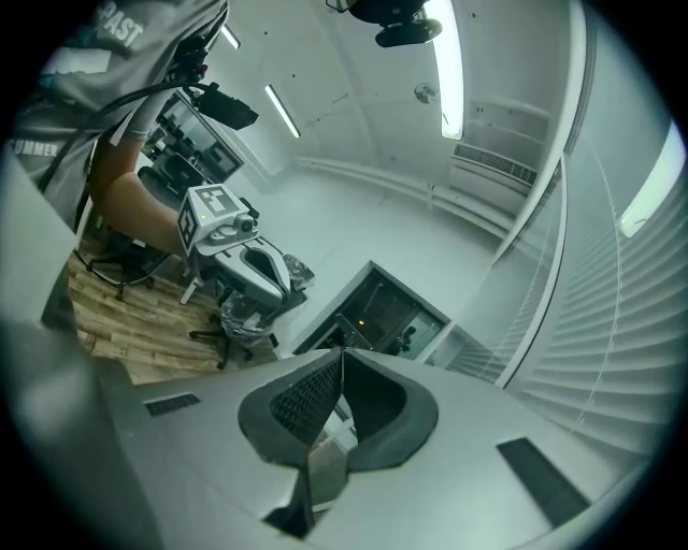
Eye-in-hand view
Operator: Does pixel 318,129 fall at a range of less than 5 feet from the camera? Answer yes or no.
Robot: No.
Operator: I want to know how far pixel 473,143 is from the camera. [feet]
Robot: About 4.0 feet.
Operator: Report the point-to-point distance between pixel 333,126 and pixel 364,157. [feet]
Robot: About 3.2 feet.
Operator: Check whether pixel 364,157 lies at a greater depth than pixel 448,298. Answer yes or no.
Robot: Yes.
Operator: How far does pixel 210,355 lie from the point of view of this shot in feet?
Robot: About 4.0 feet.
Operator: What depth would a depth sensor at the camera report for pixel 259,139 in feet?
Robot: About 11.0 feet.
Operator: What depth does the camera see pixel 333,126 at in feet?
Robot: About 8.9 feet.
